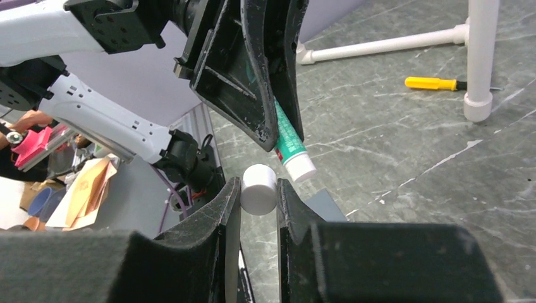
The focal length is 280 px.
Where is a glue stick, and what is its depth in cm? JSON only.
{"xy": [291, 151], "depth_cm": 18.1}
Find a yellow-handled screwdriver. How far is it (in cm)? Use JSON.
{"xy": [416, 82], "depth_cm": 50.4}
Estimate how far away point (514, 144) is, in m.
0.392
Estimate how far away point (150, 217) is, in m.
0.662
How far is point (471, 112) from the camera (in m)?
0.412
